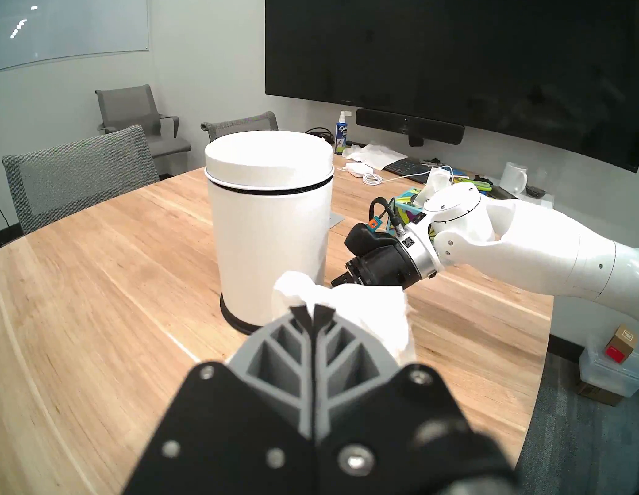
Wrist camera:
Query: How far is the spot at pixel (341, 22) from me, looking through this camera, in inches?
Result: 45.1 inches.
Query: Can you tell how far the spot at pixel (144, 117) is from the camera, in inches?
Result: 85.7 inches.
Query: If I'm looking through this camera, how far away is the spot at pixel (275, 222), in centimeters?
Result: 35.1 centimeters.
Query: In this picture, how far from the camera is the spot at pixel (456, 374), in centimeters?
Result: 41.6 centimeters.
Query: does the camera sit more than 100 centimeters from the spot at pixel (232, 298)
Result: Nope.
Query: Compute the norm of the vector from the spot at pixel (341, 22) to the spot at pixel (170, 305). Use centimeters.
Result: 128.6 centimeters.
